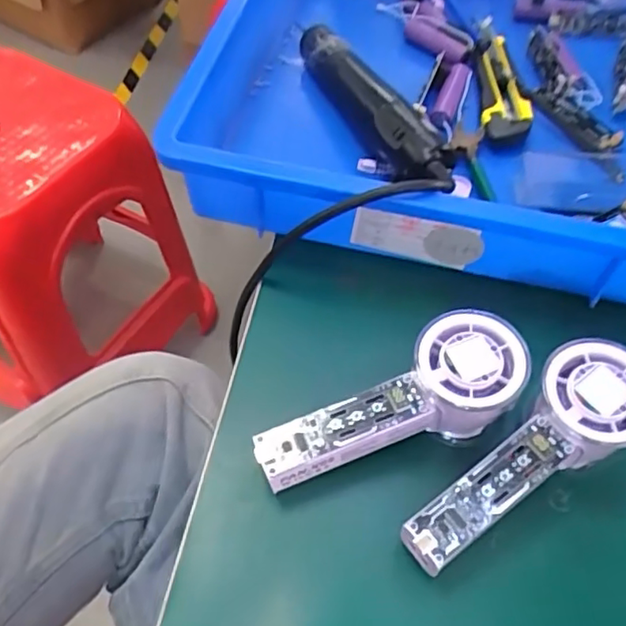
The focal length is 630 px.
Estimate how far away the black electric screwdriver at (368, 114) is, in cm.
46.8
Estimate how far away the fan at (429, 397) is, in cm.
34.4
